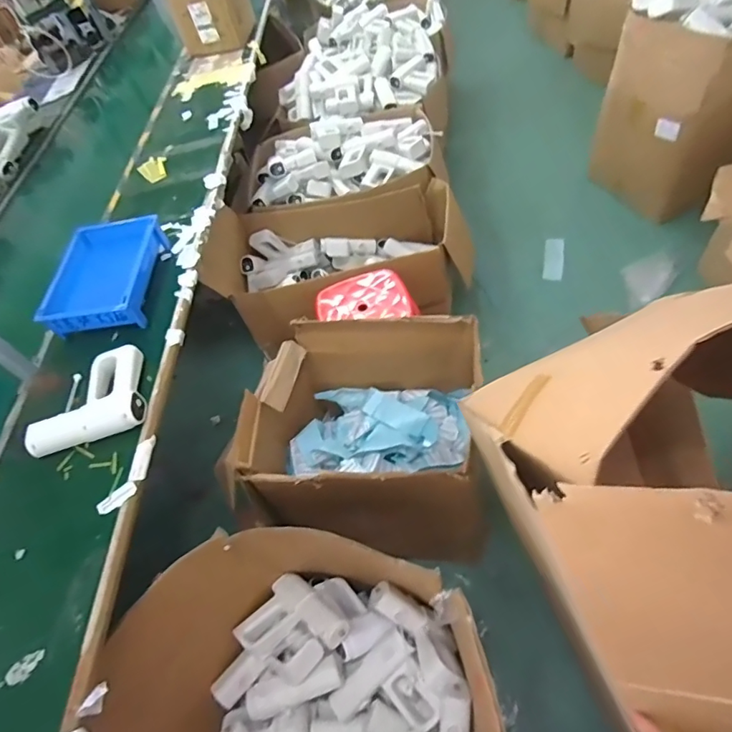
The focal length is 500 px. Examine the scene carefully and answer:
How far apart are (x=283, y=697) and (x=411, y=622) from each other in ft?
0.996

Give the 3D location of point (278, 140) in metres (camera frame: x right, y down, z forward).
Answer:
(-0.354, -0.912, 2.003)

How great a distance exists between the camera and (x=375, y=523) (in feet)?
4.298

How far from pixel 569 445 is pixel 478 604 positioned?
2.983 ft

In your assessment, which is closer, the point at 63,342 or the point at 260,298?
the point at 63,342

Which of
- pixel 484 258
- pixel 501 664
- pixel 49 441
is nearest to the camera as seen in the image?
pixel 49 441

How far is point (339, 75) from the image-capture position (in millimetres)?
2029

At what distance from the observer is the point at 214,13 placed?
1776 mm

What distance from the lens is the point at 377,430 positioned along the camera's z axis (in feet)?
4.226

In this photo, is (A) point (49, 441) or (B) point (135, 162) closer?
(A) point (49, 441)

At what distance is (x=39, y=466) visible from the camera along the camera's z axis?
0.931m

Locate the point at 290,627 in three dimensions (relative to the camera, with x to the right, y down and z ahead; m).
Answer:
(-0.167, 0.576, 1.095)

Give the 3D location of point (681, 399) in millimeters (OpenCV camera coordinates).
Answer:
(606, 64, 953)

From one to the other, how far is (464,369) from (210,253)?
0.953 metres

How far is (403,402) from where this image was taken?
132.6 centimetres

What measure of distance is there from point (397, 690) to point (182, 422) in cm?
110.6

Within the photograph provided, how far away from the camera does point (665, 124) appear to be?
162.2cm

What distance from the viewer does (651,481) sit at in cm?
100.0

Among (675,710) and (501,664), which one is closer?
(675,710)

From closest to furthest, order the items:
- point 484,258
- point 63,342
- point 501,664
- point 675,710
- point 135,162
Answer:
1. point 675,710
2. point 63,342
3. point 501,664
4. point 135,162
5. point 484,258

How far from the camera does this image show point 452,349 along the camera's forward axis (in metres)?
1.222

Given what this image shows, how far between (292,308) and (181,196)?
457 mm

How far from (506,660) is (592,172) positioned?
5.896ft
